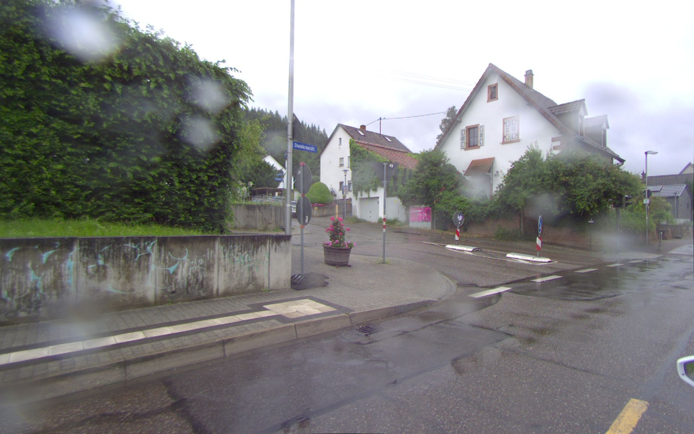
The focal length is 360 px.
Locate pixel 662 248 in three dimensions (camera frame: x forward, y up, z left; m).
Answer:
(20.51, -1.58, -18.03)

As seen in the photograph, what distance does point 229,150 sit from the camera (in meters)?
8.24

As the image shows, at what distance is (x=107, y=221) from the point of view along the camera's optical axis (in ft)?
23.3

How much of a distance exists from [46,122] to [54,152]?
641 mm

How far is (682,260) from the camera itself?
13.6m

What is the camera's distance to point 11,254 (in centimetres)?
460

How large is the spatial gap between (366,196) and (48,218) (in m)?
26.4

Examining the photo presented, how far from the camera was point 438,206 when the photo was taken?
80.1 feet

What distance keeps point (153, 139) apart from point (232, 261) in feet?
10.9

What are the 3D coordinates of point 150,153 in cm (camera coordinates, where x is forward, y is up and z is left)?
(749, 134, 419)

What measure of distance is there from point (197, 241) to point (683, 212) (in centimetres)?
6837

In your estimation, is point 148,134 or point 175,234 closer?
point 175,234

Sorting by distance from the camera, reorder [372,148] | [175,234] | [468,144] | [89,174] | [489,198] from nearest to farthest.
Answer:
[175,234] → [89,174] → [489,198] → [468,144] → [372,148]

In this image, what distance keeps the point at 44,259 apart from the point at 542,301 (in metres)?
14.5

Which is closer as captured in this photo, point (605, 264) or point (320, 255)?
point (320, 255)

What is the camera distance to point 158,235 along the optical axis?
5745 millimetres

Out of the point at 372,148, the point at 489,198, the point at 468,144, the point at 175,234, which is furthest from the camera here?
the point at 372,148

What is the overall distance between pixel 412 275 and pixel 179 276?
548 centimetres

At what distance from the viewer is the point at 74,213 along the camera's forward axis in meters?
6.86

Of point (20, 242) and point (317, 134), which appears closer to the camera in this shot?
point (20, 242)

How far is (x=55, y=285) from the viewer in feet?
15.9

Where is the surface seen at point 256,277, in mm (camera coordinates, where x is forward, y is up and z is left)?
(6805, -1072, 1785)

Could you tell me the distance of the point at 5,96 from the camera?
20.1ft
